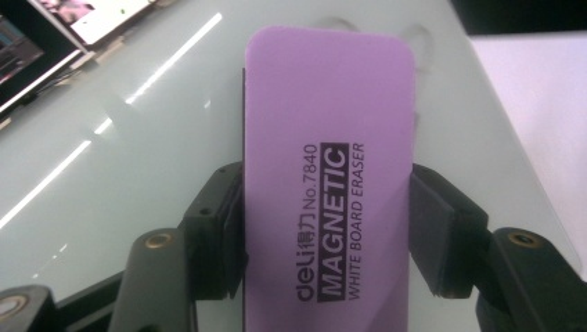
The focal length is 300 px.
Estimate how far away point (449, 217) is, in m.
0.065
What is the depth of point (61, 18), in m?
1.539
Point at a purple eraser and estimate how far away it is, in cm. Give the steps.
Position in the image: (328, 80)
Endpoints: (245, 179), (407, 181)
Size in the image = √((407 − 245)² + (181 − 179)²) = 162 px
True size ≈ 4.3 cm
Distance from the camera = focal length × true size ÷ size in the image = 300 × 4.3 ÷ 162 = 8.0 cm
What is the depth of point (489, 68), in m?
0.406
